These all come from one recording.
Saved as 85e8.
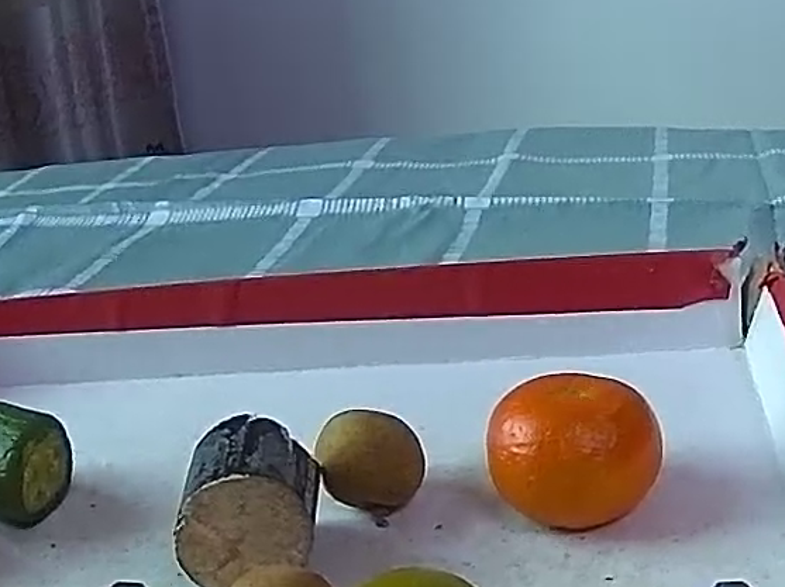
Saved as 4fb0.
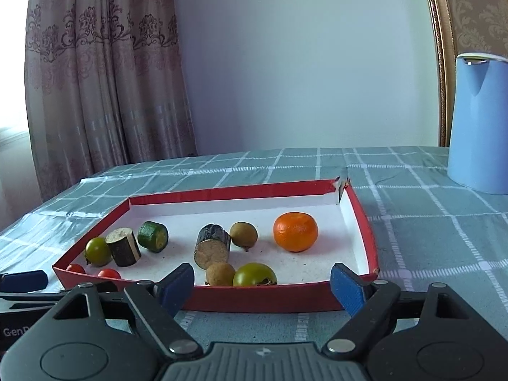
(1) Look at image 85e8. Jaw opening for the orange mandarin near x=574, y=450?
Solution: roughly 0.045 m
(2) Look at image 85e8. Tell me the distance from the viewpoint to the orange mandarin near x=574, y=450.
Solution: Somewhere near 0.257 m.
